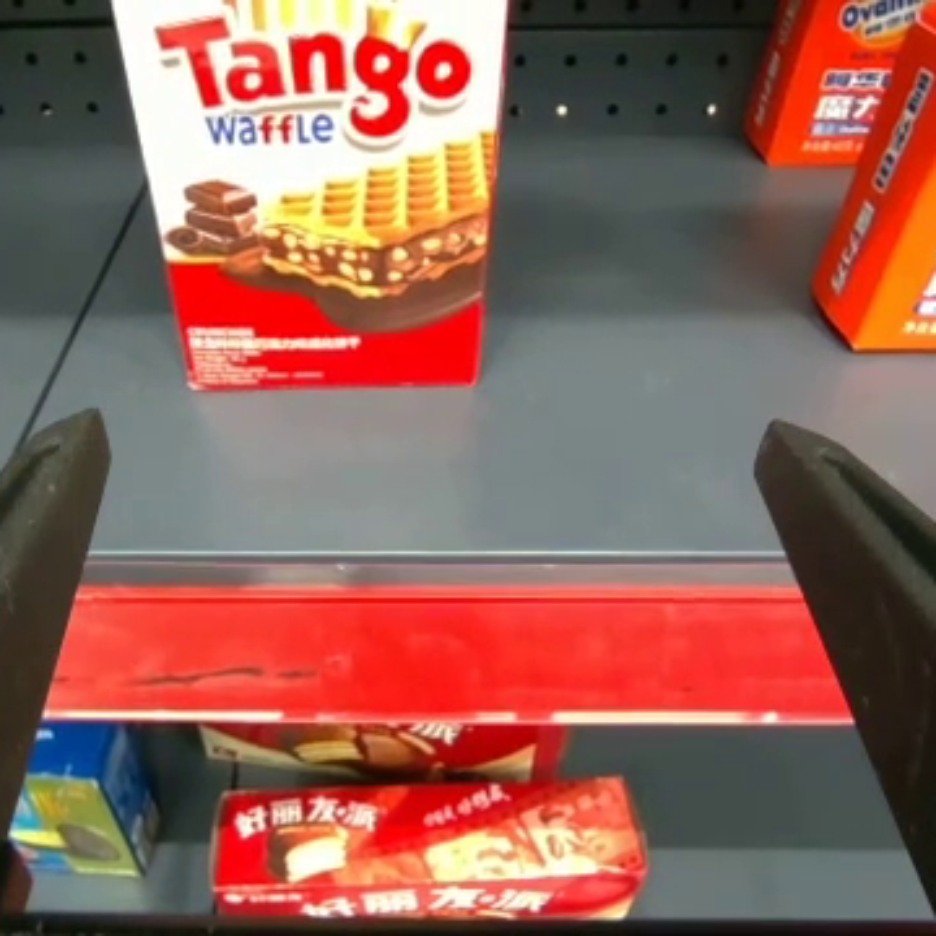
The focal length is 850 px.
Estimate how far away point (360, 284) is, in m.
0.269
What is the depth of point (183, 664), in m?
0.243
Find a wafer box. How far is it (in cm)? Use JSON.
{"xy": [318, 183], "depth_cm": 24.9}
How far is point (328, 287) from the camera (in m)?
0.269
